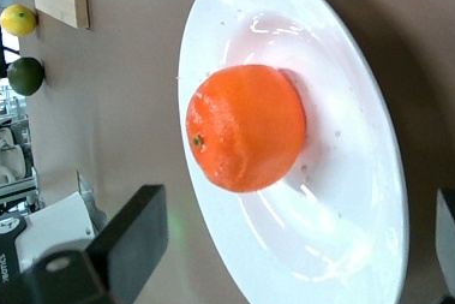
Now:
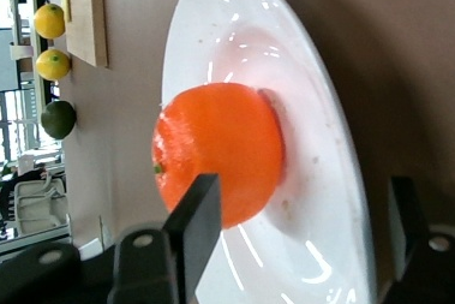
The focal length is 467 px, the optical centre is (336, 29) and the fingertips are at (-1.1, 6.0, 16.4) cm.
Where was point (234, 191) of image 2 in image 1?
[268, 160]
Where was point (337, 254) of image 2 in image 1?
[362, 214]
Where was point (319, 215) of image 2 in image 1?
[341, 180]
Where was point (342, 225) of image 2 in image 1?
[367, 192]
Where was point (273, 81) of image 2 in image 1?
[295, 63]
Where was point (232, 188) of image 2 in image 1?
[266, 157]
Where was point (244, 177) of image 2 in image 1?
[275, 147]
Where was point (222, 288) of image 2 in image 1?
[245, 248]
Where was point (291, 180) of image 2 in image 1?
[311, 149]
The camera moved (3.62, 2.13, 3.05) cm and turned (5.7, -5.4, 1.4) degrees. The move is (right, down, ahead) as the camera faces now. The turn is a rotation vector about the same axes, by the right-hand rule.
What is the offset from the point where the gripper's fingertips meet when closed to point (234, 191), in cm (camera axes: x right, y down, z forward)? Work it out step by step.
Same point in image 1: (268, 160)
Lens distortion: small
Without the rotation = (268, 160) rotated by (-5.7, 5.4, -1.4) degrees = (315, 211)
Parallax in x = 315 - 234 = 81 px
Pixels from centre = 315 - 336 = -21 px
Depth = (focal length × move right - pixels from centre × move ahead) / parallax = (467 × 3.62 - (-21) × 3.05) / 81 = (1690.54 - (-64.05)) / 81 = 1754.59 / 81 = 21.7 cm
Right of the camera = (x - centre x) × depth / focal length = (234 - 336) × 21.7 / 467 = -4.7 cm
Down from the camera = (y - centre y) × depth / focal length = (191 - 29) × 21.7 / 467 = 7.5 cm
Offset = (right, down, depth) - fingertips = (-4.7, 7.5, 21.7) - (-1.1, 6.0, 16.4) = (-3.6, 1.5, 5.3) cm
Between the fingers? no
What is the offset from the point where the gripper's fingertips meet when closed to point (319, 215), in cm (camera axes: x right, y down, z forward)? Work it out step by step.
Same point in image 1: (341, 180)
Lens distortion: small
Without the rotation = (341, 180) rotated by (-5.7, 5.4, -1.4) degrees = (391, 234)
Parallax in x = 391 - 319 = 72 px
Pixels from centre = 391 - 336 = 55 px
Depth = (focal length × move right - pixels from centre × move ahead) / parallax = (467 × 3.62 - 55 × 3.05) / 72 = (1690.54 - 167.75) / 72 = 1522.79 / 72 = 21.1 cm
Right of the camera = (x - centre x) × depth / focal length = (319 - 336) × 21.1 / 467 = -0.8 cm
Down from the camera = (y - centre y) × depth / focal length = (215 - 29) × 21.1 / 467 = 8.4 cm
Offset = (right, down, depth) - fingertips = (-0.8, 8.4, 21.1) - (-1.1, 6.0, 16.4) = (0.3, 2.4, 4.7) cm
Between the fingers? no
